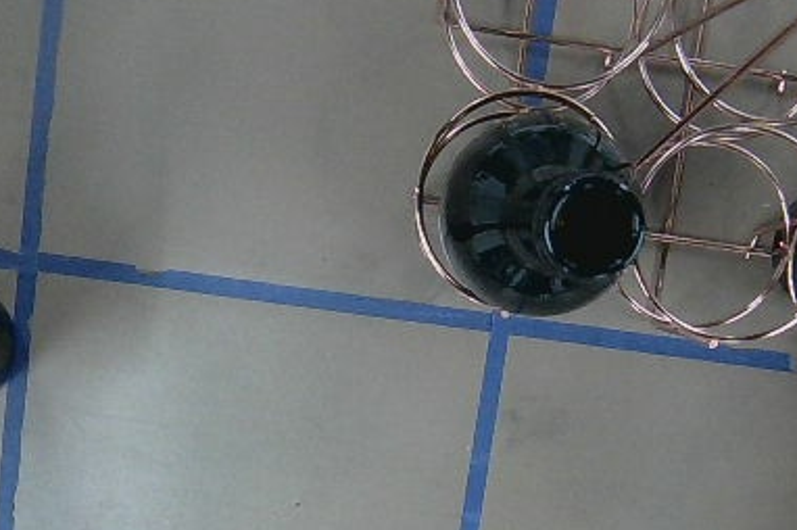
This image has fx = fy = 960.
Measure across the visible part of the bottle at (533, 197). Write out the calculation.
Physical size: about 6.9 cm
Edge pixels: (508, 121), (571, 309)
Size in the image = sqrt((571 - 508)^2 + (309 - 121)^2) = 198 px
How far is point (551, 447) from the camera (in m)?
0.510
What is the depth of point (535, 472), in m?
0.512
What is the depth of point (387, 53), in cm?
48.3
